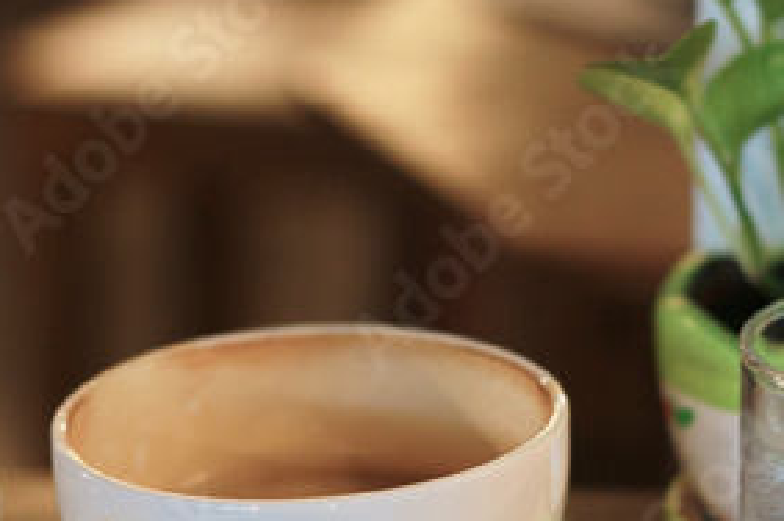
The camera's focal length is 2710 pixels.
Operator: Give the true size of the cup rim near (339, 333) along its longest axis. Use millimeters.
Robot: Best guess, 101 millimeters.
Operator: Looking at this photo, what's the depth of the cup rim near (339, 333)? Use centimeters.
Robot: The cup rim near (339, 333) sits about 56.2 centimeters away.
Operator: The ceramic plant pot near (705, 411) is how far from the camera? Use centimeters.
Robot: 57.1 centimeters.
